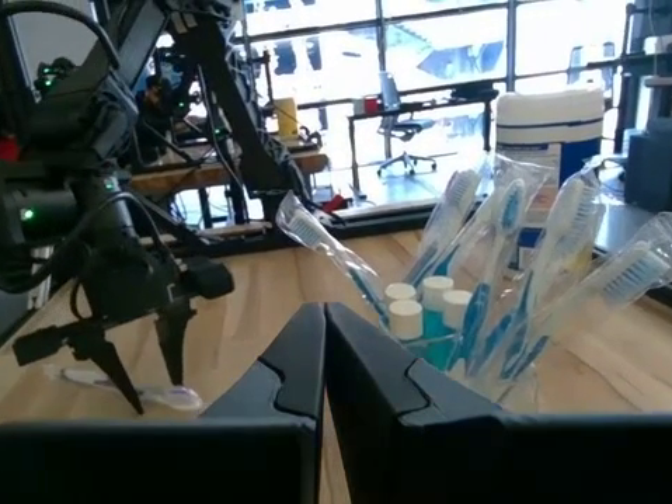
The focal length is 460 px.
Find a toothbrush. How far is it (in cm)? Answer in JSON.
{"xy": [508, 208], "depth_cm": 26.4}
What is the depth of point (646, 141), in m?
2.843
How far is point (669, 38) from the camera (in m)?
3.168
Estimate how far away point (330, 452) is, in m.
0.326
